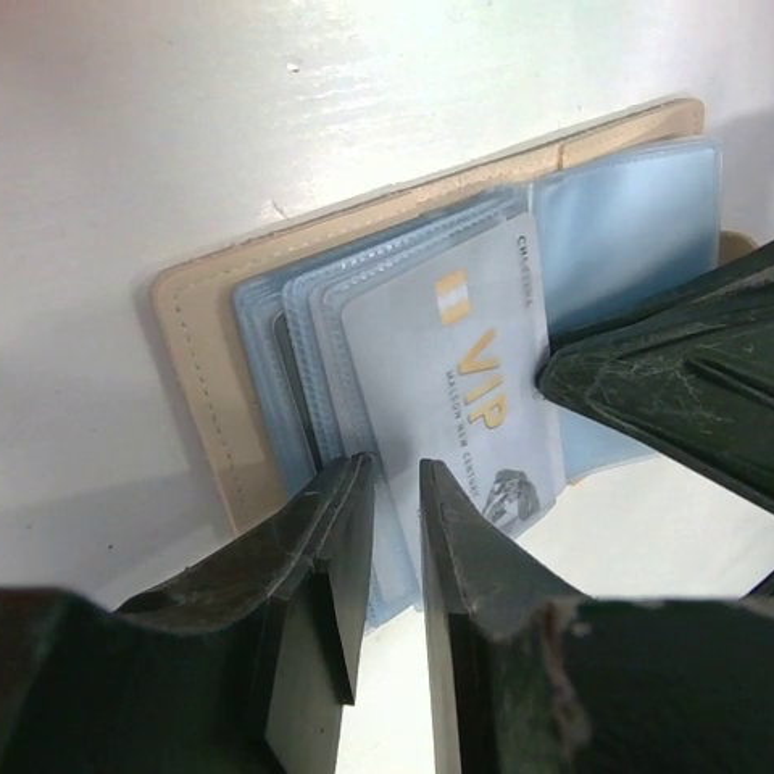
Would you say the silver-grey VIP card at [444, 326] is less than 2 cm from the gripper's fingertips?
no
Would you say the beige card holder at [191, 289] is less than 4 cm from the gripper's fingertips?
no
